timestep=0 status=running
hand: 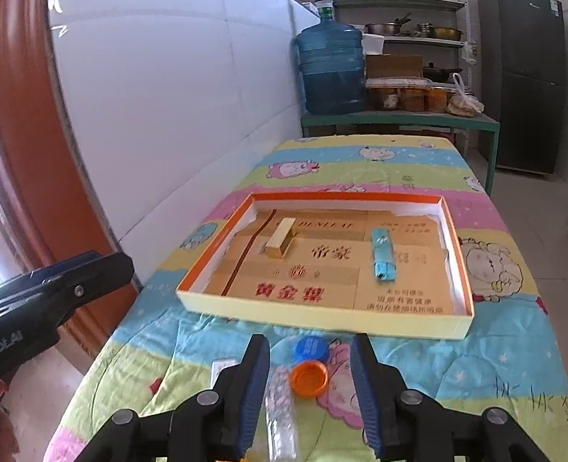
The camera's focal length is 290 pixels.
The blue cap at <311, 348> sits 23 centimeters from the camera.
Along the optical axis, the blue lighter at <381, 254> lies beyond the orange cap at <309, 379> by 10 centimeters.
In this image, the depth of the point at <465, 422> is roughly 6 centimeters.
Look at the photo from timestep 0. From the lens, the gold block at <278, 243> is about 36 centimeters away.
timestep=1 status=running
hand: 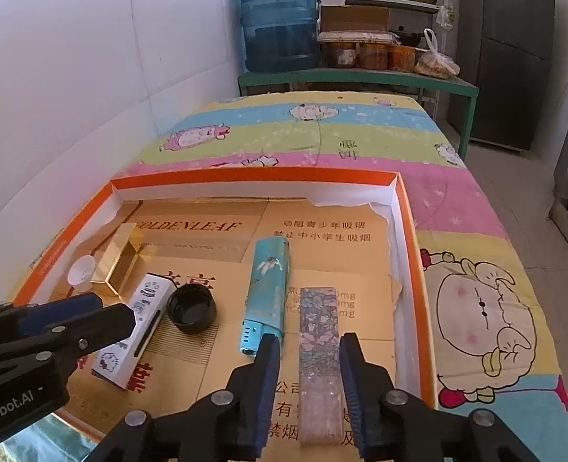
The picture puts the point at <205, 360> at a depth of 15 centimeters.
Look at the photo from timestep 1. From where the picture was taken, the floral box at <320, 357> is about 12 centimeters away.
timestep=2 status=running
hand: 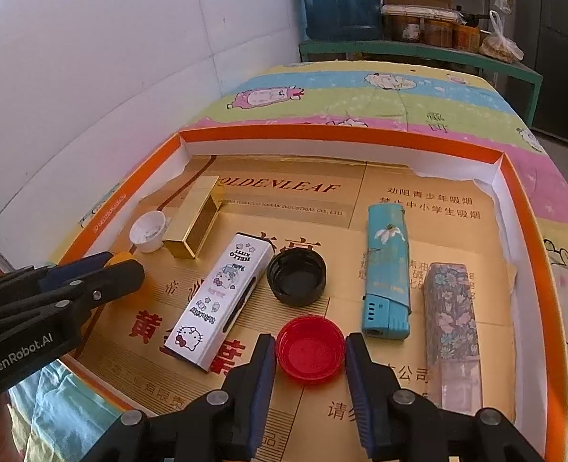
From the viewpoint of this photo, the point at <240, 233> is 17 centimeters away.
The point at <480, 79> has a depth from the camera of 45 centimeters.
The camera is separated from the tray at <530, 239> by 12 centimeters.
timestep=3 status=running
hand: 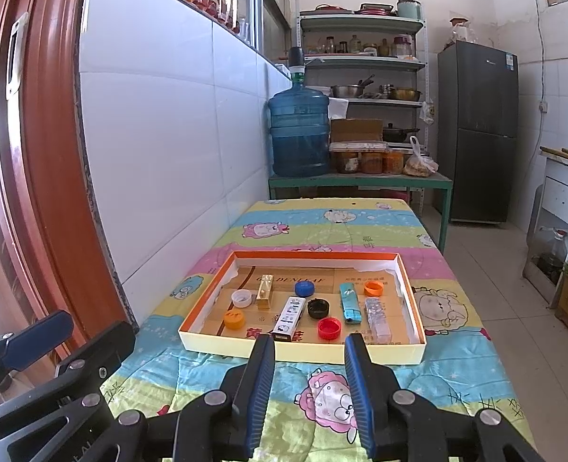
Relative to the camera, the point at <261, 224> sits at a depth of 76 centimeters.
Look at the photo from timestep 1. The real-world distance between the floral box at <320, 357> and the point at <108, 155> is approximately 44 centimeters.
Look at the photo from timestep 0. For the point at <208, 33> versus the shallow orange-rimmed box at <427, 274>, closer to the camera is the shallow orange-rimmed box at <427, 274>.
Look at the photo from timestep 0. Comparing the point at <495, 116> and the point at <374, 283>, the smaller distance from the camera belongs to the point at <374, 283>.
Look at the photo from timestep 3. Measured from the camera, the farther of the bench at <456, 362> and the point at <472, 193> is the point at <472, 193>.
